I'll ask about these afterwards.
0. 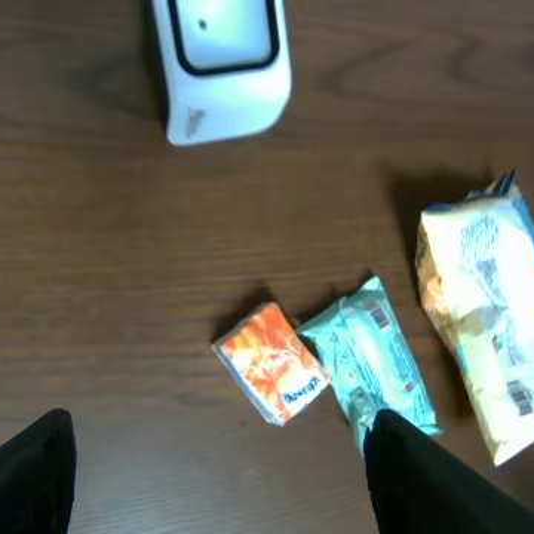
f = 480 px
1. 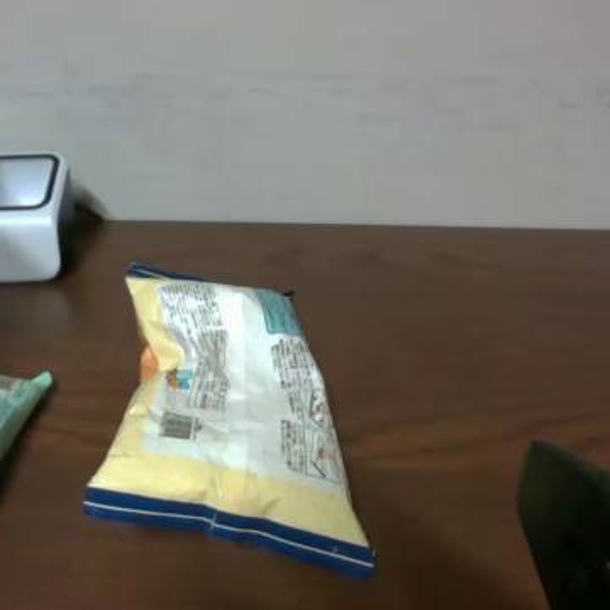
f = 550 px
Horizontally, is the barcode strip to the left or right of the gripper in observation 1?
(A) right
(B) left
B
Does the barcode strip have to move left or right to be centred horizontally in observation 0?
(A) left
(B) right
A
